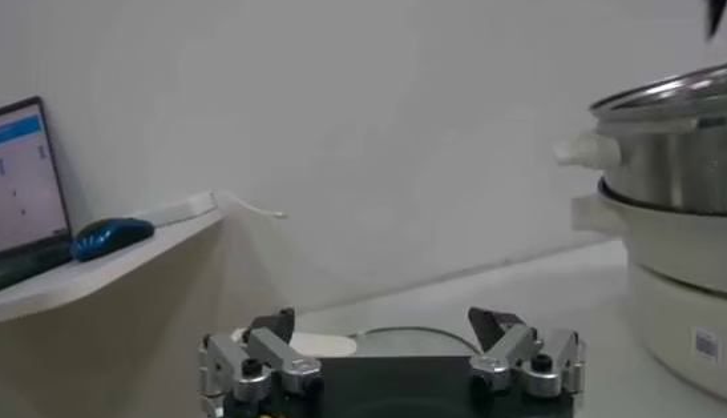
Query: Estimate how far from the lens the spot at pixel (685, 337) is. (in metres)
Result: 0.317 metres.
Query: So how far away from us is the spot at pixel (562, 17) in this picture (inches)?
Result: 23.9 inches.
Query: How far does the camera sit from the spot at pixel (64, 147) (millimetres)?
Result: 710 millimetres.
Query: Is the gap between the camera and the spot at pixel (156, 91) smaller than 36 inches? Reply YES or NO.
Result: YES.
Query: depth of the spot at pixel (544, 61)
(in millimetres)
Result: 620 millimetres.
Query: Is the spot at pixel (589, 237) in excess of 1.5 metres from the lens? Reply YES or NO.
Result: NO.
